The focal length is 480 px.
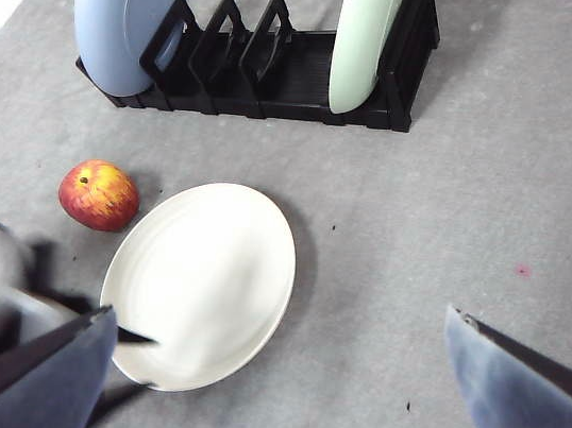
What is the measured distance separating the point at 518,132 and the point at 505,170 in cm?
4.0

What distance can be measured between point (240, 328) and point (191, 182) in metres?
0.187

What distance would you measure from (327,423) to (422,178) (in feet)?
0.733

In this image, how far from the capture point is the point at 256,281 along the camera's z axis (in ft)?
1.450

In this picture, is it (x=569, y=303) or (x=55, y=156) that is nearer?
(x=569, y=303)

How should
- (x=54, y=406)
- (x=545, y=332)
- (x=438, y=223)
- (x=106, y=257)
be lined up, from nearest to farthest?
(x=54, y=406) → (x=545, y=332) → (x=438, y=223) → (x=106, y=257)

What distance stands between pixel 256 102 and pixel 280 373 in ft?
0.927

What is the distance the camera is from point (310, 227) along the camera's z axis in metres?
0.451

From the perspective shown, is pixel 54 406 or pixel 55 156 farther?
pixel 55 156

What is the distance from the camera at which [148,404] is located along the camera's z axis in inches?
16.69

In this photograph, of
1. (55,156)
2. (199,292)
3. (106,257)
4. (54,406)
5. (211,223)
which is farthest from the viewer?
(55,156)

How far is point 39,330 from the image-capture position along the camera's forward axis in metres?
0.277

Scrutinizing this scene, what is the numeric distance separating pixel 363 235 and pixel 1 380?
1.188 feet

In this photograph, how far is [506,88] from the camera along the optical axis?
1.458 feet

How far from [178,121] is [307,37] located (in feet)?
0.602

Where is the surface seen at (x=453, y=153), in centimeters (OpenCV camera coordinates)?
(15.1, -5.5, 43.3)

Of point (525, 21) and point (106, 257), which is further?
point (106, 257)

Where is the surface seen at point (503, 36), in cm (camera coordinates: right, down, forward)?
(21.3, -17.4, 47.3)

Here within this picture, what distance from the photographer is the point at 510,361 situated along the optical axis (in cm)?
10.2

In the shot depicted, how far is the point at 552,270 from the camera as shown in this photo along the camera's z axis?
356 millimetres

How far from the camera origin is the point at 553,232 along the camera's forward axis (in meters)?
0.368

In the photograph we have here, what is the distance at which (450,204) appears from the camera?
411 millimetres

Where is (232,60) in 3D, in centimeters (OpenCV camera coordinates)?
(-6.4, -18.5, 58.1)
